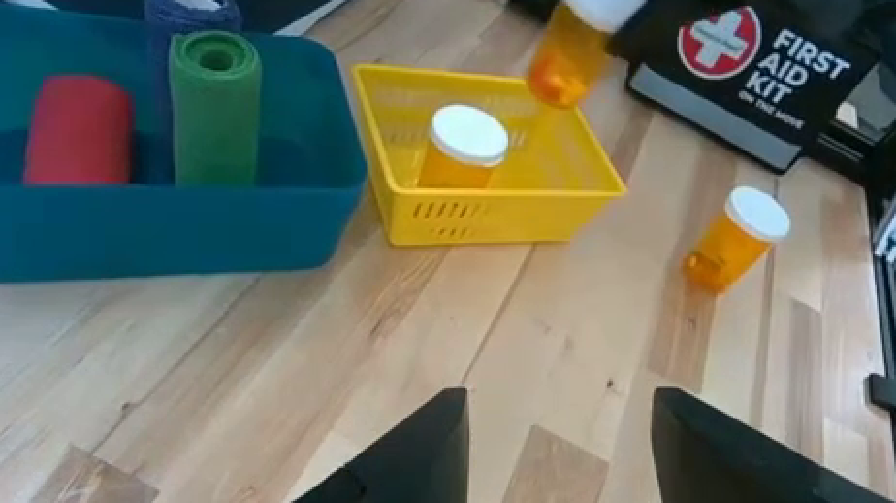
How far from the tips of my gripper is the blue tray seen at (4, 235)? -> about 0.271 meters
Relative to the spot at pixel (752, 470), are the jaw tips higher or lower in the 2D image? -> higher
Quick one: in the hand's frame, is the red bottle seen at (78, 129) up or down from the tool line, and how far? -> up: 0.030 meters
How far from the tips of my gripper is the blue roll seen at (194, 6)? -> about 0.279 meters
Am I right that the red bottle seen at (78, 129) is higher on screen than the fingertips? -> yes
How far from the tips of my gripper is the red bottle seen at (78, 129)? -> about 0.313 meters
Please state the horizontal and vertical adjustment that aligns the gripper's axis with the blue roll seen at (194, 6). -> left: 0.156 meters, up: 0.084 meters
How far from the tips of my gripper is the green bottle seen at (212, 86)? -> about 0.229 meters
